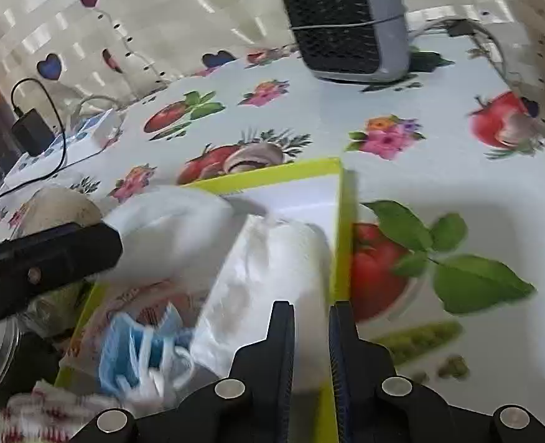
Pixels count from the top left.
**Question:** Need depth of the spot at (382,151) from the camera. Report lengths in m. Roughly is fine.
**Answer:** 0.26 metres.

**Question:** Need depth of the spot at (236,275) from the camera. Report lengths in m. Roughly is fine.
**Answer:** 0.16 metres.

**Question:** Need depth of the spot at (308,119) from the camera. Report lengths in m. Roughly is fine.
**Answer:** 0.33 metres.

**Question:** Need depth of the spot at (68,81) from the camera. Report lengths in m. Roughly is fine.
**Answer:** 0.54 metres.

